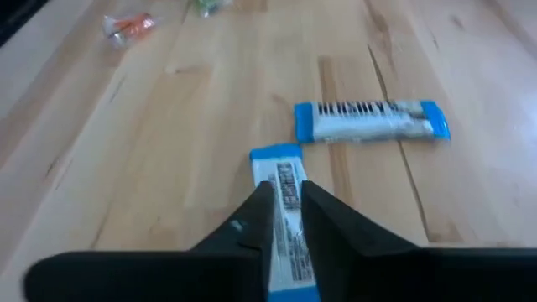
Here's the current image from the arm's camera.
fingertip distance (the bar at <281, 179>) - 4.3 cm
